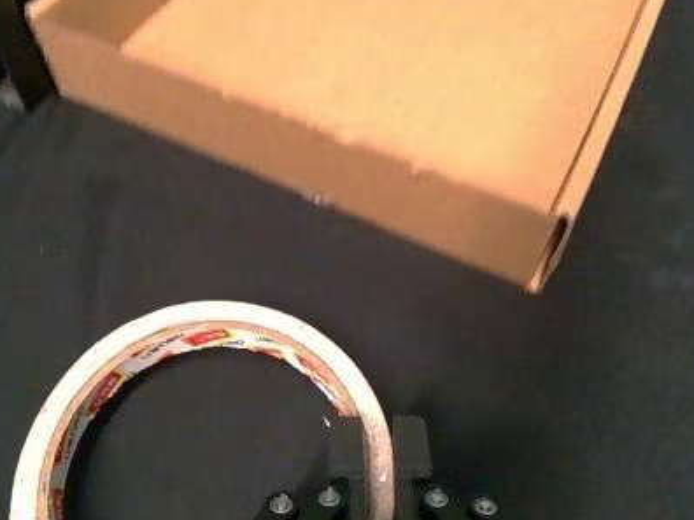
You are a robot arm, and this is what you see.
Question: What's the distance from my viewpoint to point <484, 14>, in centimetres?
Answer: 29.4 cm.

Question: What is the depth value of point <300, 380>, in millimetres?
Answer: 204 mm.

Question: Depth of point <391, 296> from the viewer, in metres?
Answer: 0.218 m.

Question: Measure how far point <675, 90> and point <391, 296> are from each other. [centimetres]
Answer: 14.9 cm.

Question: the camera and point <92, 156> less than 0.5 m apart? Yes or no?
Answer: Yes.

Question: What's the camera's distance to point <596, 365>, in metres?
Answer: 0.205 m.

